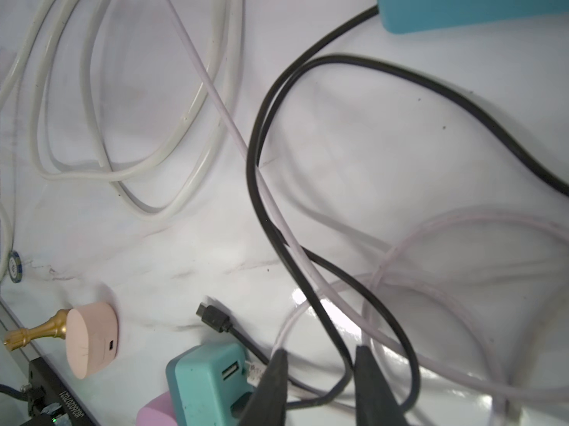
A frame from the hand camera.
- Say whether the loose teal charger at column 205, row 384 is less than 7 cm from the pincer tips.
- nope
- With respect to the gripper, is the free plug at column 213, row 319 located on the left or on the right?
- left
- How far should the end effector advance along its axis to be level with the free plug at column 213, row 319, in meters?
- 0.058 m
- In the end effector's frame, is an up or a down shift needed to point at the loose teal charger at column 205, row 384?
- down
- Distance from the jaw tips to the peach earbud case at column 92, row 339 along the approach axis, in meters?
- 0.086 m
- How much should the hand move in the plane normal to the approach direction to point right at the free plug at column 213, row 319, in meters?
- left: 0.066 m, down: 0.038 m
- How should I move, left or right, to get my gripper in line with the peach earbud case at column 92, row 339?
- left
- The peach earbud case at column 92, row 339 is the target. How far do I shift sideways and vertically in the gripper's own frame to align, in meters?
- left: 0.186 m, down: 0.089 m
